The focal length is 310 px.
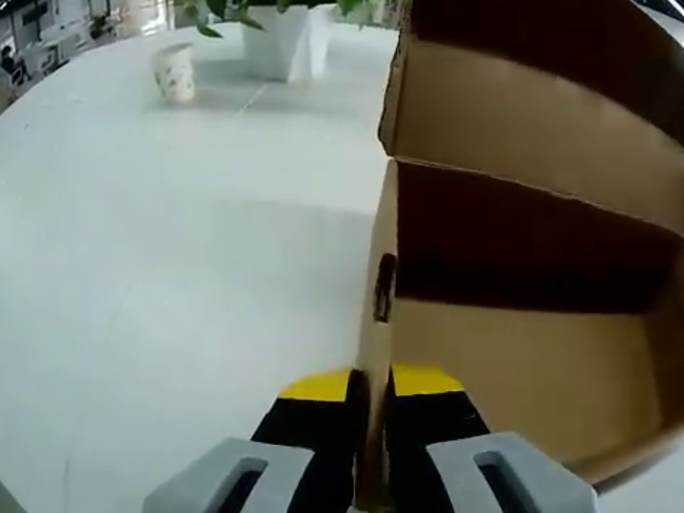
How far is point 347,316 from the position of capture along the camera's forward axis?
0.639 feet

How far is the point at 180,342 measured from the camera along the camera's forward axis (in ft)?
0.566

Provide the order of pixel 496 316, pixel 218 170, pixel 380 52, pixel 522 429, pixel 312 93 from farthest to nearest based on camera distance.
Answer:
pixel 380 52 → pixel 312 93 → pixel 218 170 → pixel 496 316 → pixel 522 429

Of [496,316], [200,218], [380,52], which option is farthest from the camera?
[380,52]

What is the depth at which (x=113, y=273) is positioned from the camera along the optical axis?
0.643 feet

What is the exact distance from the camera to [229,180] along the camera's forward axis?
0.267 meters

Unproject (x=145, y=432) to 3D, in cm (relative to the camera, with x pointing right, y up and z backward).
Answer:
(-11.8, -10.7, -13.4)

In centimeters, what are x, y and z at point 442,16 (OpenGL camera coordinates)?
(5.8, 14.2, -13.5)

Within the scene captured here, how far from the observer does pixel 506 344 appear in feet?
0.576

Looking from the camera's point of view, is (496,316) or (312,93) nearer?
(496,316)

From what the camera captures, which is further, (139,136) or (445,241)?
(139,136)

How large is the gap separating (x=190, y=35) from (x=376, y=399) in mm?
1052

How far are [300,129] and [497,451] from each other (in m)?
0.342

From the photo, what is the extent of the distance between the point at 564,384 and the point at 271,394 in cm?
18.9

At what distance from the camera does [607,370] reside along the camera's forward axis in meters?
0.158

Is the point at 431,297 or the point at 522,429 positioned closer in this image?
the point at 522,429

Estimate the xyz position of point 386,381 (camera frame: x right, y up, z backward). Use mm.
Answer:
(13, -39, -90)

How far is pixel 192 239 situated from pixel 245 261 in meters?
0.052

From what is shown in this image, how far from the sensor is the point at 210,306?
19.0cm

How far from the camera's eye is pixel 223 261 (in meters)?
0.213

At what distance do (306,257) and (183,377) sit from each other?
4.71 inches

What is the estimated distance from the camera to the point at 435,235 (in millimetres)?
186

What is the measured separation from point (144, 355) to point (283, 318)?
0.100 meters
